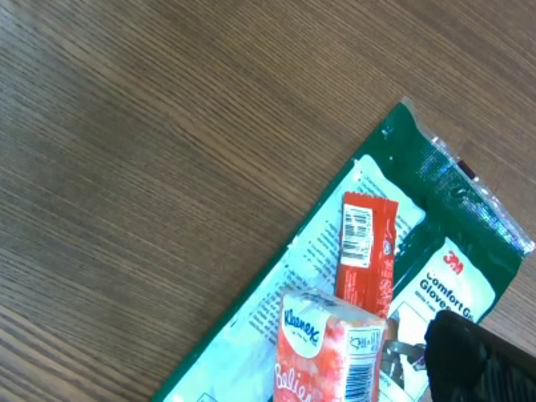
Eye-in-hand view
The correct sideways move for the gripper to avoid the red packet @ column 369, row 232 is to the left.
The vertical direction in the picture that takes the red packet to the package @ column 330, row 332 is down.
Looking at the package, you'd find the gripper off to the left in this shot.
